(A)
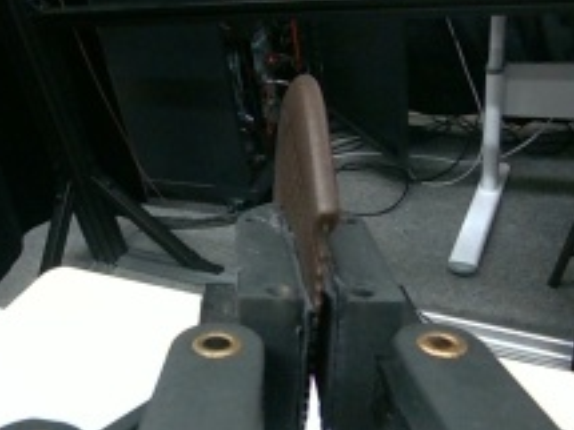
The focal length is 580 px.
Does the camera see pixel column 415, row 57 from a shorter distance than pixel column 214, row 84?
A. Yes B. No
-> B
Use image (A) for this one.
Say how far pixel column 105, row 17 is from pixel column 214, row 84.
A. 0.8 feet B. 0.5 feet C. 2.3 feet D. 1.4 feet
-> D
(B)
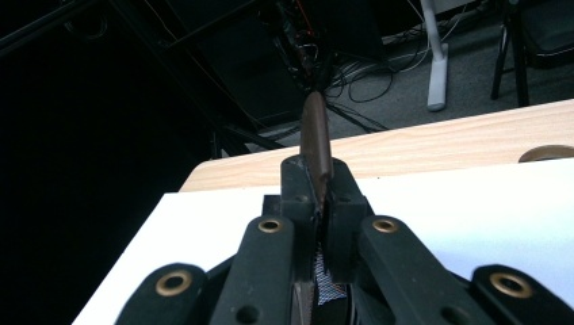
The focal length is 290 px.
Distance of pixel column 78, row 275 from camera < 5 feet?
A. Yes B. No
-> A
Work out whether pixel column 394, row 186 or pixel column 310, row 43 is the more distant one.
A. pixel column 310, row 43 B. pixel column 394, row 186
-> A
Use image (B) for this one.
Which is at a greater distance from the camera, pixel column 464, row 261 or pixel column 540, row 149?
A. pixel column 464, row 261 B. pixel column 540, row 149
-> B
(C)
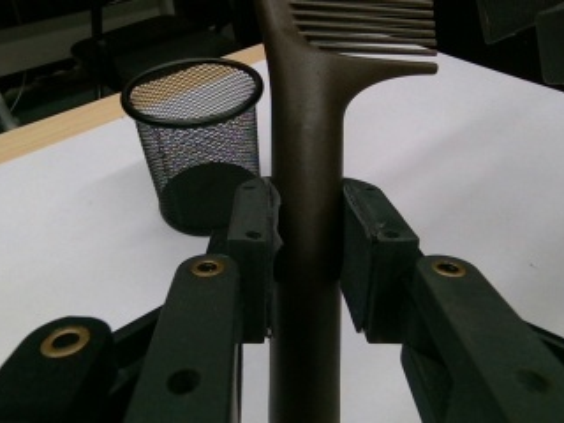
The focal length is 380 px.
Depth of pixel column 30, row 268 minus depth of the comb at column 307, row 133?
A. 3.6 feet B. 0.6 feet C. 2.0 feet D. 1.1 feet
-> B
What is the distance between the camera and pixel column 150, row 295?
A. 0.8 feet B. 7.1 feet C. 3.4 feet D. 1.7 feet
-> A
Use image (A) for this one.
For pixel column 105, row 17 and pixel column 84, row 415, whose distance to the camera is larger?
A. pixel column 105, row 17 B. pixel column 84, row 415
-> A
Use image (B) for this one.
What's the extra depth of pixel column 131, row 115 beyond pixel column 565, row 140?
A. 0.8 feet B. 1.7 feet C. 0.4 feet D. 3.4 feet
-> D
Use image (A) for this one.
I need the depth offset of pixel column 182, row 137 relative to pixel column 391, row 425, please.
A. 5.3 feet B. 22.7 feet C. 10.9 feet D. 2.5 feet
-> A
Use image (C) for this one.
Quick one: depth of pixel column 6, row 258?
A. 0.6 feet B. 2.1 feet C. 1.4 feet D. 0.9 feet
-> D
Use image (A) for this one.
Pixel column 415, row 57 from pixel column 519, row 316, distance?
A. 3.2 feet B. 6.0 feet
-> A
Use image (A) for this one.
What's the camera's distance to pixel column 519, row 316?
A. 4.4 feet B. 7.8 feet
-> A
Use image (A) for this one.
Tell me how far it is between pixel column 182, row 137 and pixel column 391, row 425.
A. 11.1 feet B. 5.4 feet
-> B
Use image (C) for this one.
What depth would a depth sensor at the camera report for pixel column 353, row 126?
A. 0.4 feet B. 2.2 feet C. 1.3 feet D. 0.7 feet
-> C
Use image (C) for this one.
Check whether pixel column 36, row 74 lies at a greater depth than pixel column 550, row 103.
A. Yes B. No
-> A
